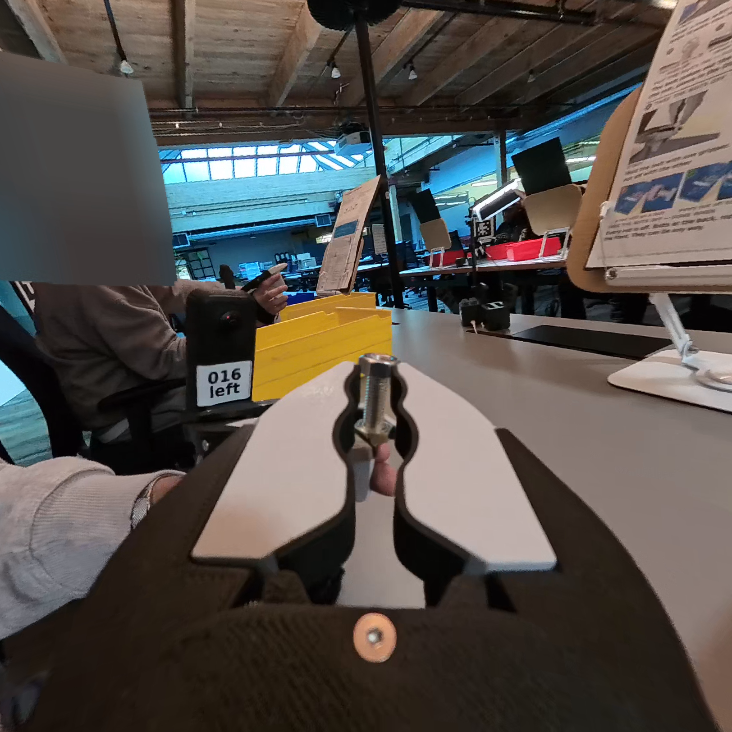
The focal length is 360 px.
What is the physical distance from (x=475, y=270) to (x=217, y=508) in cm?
247.1

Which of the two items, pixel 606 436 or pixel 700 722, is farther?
pixel 606 436

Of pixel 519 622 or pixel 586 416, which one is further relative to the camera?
pixel 586 416

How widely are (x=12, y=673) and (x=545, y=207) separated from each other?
241.3cm

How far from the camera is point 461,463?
0.083 m

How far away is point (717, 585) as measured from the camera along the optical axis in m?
0.191

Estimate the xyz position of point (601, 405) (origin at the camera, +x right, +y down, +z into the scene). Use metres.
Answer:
(0.271, 0.048, 0.405)

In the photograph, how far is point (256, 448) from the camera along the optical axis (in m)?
0.087

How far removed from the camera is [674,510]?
0.246 m

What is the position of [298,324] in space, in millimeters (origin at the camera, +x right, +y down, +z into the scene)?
(-140, -82, 779)

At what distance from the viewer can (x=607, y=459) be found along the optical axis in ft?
1.026

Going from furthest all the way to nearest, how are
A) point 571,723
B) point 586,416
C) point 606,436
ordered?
point 586,416 → point 606,436 → point 571,723

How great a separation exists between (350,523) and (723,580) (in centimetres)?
25.5

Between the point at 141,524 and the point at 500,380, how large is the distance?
51.8 centimetres

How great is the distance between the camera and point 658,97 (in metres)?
0.401

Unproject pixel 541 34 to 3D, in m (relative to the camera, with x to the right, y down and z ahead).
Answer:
(2.394, -4.462, 5.132)

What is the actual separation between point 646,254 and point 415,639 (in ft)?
1.518

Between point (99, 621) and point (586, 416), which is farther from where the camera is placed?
point (586, 416)

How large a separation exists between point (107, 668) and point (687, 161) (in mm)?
532

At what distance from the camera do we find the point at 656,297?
40.4 centimetres

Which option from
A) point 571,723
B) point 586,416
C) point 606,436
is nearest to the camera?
point 571,723

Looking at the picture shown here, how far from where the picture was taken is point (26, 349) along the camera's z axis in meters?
0.917

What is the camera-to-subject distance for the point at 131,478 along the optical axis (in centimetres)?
27.2
